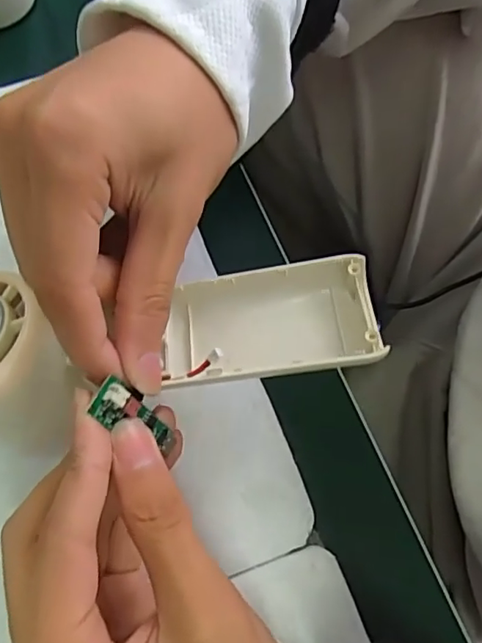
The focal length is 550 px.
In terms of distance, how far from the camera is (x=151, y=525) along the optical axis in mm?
163

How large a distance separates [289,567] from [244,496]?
0.113ft

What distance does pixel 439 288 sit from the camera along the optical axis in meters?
0.407

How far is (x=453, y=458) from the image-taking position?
1.105 ft

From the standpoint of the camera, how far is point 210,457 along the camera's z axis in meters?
0.245

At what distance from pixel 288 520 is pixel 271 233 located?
0.146 meters

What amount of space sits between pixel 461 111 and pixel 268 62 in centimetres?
18.2

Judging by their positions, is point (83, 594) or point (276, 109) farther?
point (276, 109)

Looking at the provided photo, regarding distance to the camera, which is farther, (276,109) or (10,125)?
(276,109)

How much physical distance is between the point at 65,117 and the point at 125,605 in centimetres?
15.9

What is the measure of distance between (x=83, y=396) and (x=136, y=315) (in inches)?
1.24

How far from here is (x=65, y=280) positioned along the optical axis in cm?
15.8

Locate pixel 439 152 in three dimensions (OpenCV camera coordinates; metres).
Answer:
(0.119, -0.103, 0.359)

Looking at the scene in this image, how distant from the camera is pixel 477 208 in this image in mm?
385

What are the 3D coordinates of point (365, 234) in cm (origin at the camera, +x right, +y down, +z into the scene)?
(8.5, -6.0, 40.3)

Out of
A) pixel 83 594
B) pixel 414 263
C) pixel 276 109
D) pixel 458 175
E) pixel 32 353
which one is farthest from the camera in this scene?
pixel 414 263

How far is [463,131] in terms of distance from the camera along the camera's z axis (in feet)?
1.153

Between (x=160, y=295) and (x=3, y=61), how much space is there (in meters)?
0.239

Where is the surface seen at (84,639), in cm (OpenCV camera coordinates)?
(-4.4, 8.9, 14.6)

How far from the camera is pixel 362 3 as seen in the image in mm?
257

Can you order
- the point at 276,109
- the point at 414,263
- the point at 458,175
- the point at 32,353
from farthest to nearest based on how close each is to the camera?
the point at 414,263
the point at 458,175
the point at 276,109
the point at 32,353

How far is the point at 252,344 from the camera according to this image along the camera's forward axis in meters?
0.201

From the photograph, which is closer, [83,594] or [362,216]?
[83,594]
